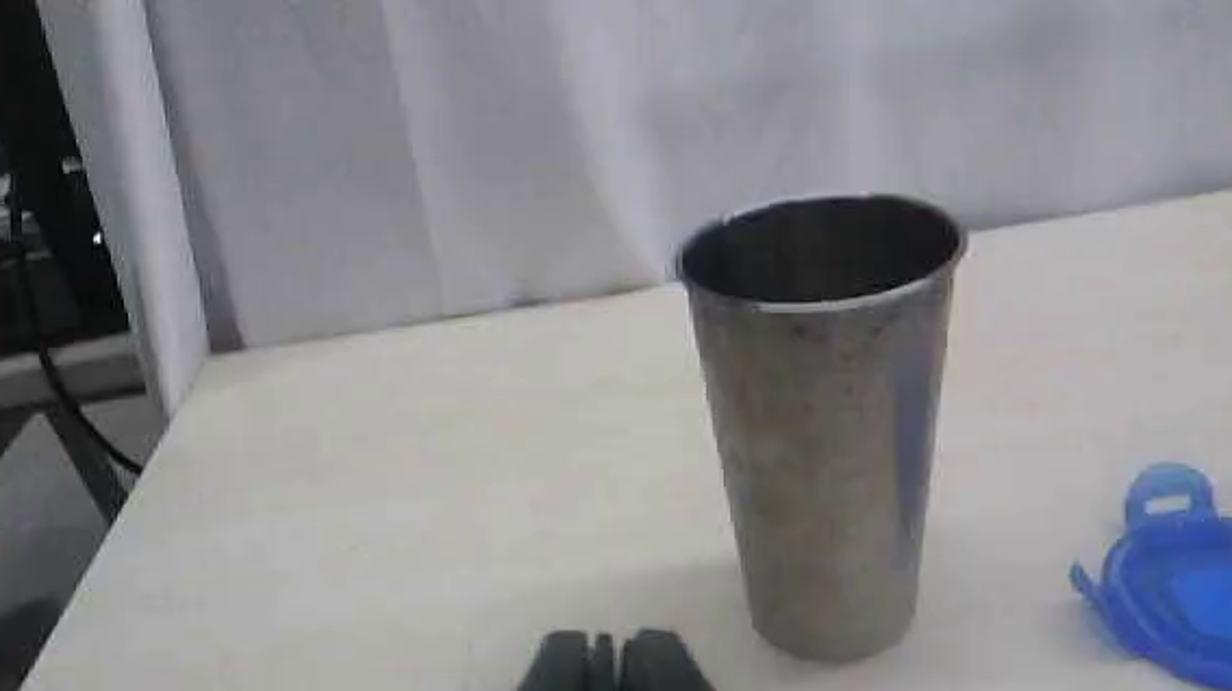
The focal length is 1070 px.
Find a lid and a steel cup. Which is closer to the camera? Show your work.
Lid: pixel (1217, 611), depth ≈ 35.9 cm
Steel cup: pixel (824, 426), depth ≈ 32.1 cm
Depths: 32.1 < 35.9
Closer: steel cup
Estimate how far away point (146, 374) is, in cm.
62.3
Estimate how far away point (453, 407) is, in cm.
55.8
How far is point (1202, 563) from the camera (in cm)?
37.8
